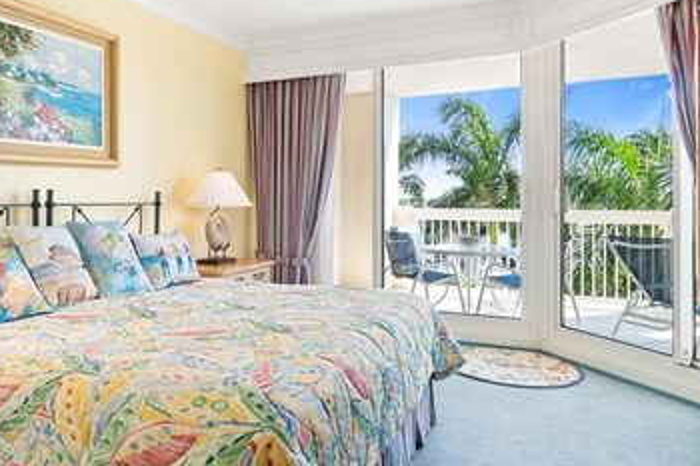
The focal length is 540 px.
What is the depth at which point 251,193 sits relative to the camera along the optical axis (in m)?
4.97

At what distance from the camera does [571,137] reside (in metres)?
4.30

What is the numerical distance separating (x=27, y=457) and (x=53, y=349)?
1.17ft

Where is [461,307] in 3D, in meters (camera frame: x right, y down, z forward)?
(0.91, 0.62, 4.93)

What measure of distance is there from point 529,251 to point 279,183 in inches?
83.5

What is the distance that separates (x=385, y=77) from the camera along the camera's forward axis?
4.85 metres

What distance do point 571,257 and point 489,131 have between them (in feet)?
3.92

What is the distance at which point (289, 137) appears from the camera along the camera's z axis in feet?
15.7

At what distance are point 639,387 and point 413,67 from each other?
2.89 m

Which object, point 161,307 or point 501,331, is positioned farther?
point 501,331

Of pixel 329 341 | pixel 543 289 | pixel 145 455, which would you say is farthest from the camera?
pixel 543 289

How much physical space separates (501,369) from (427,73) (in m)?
2.49

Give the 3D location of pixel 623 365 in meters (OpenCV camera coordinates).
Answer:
(1.76, 0.86, 3.95)

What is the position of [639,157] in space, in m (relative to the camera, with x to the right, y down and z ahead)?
(1.92, -0.53, 4.00)

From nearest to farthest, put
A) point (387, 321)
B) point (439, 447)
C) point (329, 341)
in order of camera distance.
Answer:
point (329, 341)
point (387, 321)
point (439, 447)

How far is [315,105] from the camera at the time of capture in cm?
468

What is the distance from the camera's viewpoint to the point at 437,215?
5.04 metres

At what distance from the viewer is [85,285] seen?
247 cm

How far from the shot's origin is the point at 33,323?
6.64ft

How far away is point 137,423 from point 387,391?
94 centimetres

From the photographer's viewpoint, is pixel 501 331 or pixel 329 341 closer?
pixel 329 341

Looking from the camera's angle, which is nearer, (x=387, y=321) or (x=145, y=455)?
(x=145, y=455)

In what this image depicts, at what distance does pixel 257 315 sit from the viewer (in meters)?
2.29
